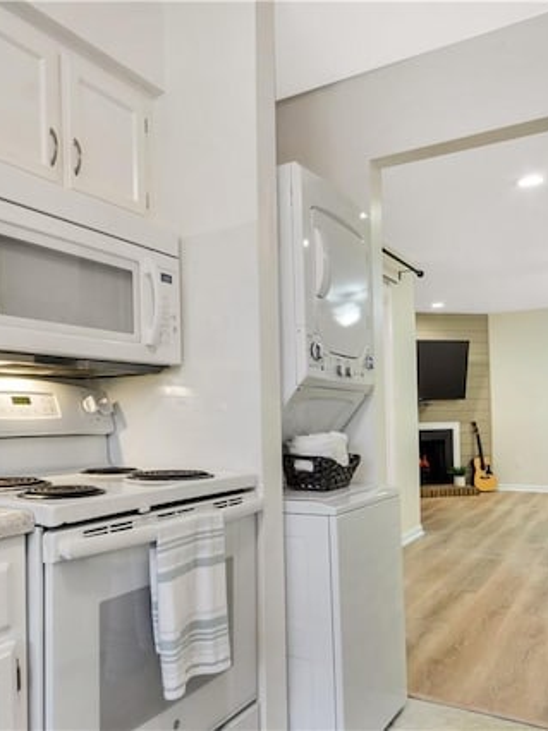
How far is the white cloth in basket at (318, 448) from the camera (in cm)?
216.0
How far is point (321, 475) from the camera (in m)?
2.113
